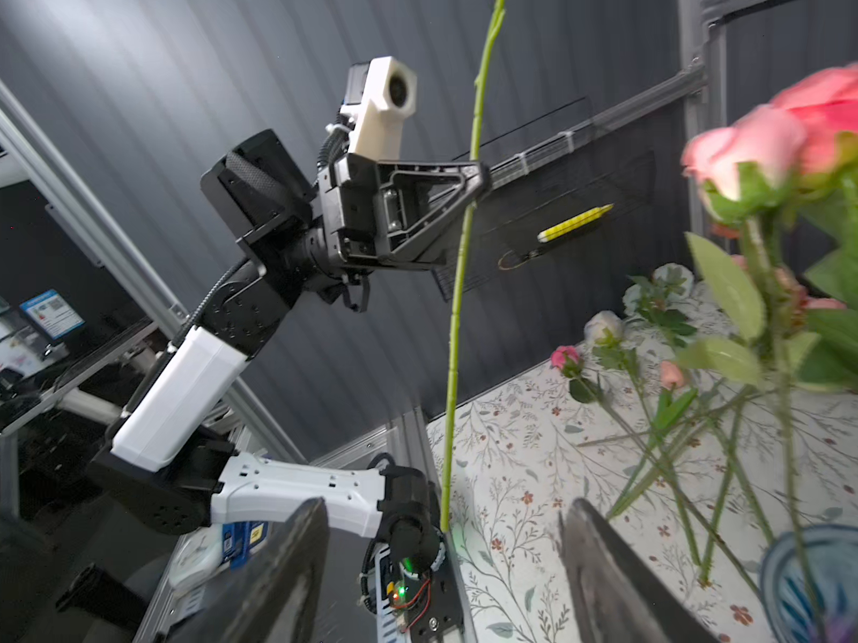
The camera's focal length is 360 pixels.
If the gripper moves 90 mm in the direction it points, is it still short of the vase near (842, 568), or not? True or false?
false
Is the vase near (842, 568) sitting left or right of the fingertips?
right
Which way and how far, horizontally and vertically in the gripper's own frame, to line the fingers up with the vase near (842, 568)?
right: 241 mm; down: 140 mm
